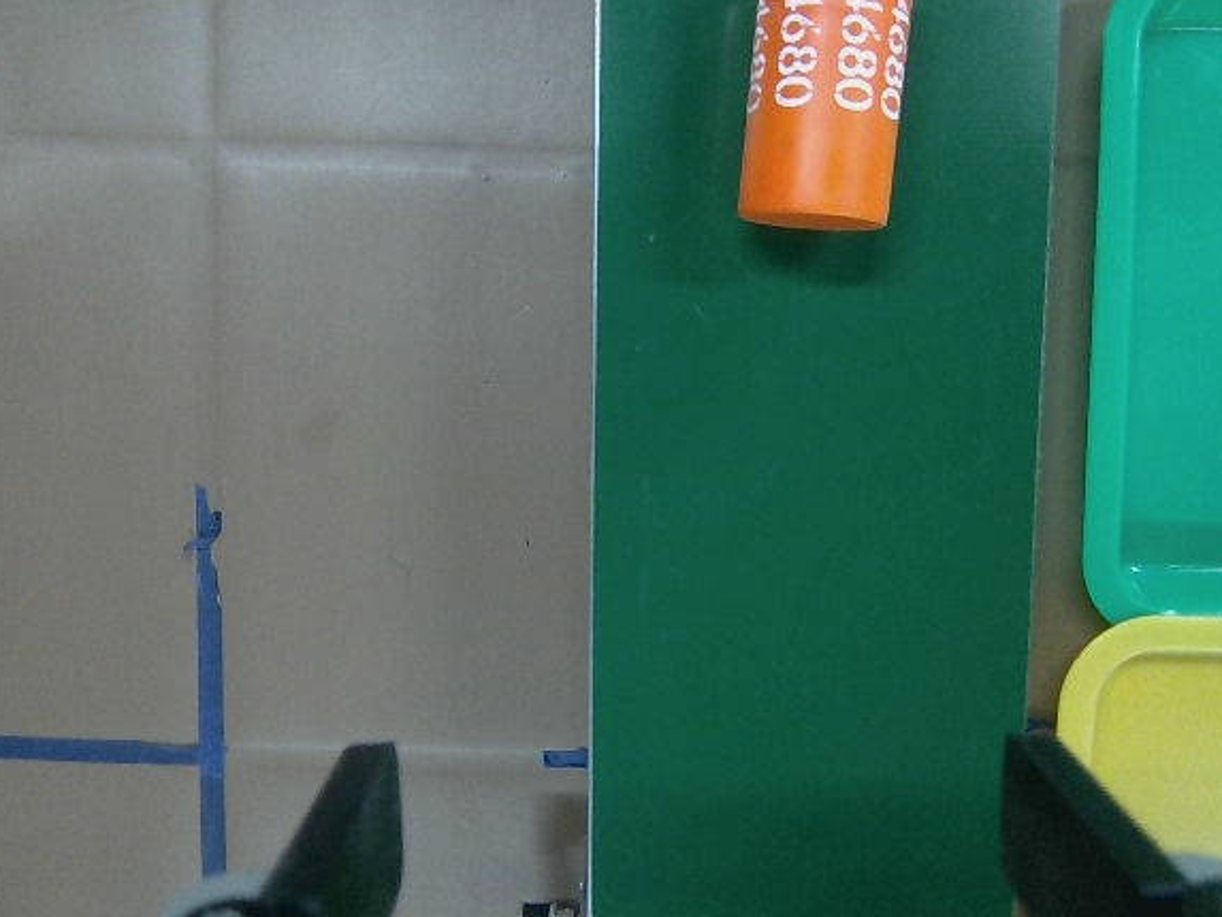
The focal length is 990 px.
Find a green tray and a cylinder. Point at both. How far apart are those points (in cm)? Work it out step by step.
Green tray: pixel (1195, 410), depth ≈ 39.8 cm
Cylinder: pixel (834, 11), depth ≈ 27.6 cm
Offset across the image ≈ 20.5 cm
Depth offset = 39.8 − 27.6 = 12.2 cm
Straight-line distance = √(offset across the image² + depth offset²) = √(20.5² + 12.2²) = 23.9 cm
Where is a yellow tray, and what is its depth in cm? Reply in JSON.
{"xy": [1180, 709], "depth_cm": 40.9}
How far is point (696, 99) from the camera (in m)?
0.315
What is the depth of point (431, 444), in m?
0.399
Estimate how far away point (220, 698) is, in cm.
40.8
